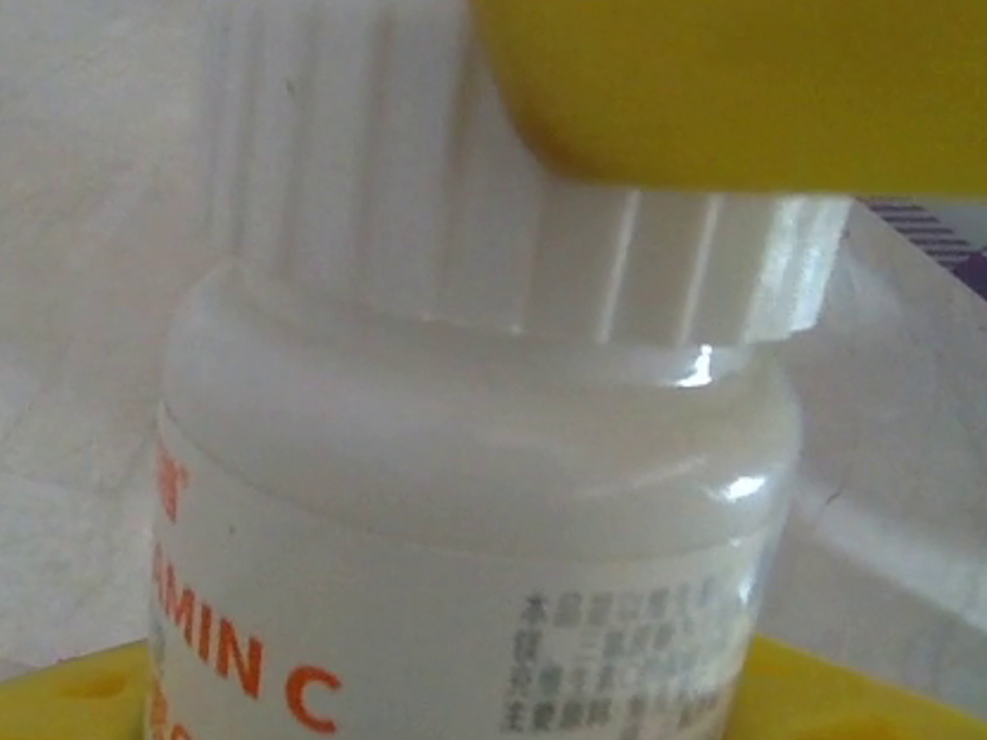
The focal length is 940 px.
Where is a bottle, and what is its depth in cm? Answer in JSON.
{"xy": [478, 413], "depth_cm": 5.6}
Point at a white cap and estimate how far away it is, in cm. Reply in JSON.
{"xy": [373, 176], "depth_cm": 5.6}
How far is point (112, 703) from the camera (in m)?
0.075
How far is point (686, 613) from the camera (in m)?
0.060
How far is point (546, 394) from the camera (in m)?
0.057
